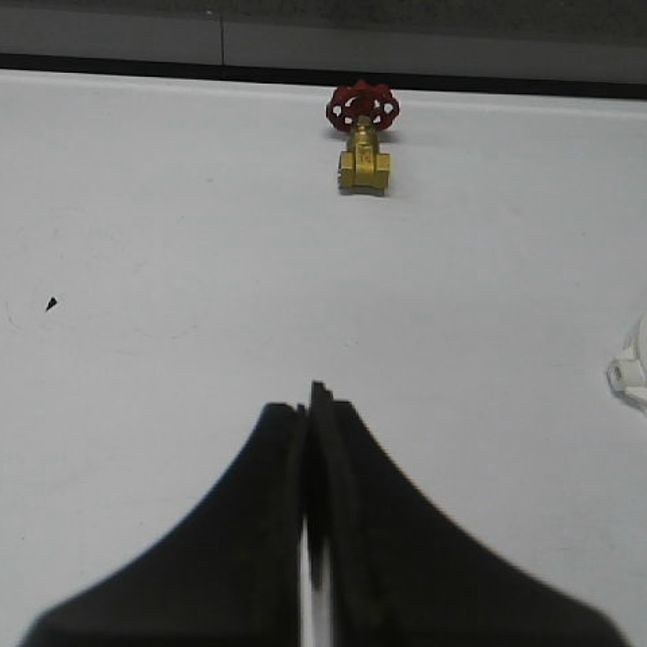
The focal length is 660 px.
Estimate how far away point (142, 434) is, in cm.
33.9
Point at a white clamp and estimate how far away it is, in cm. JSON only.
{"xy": [632, 374], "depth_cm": 35.8}
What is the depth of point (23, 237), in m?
0.42
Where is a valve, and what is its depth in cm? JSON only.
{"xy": [363, 108], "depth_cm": 47.3}
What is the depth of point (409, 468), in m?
0.33
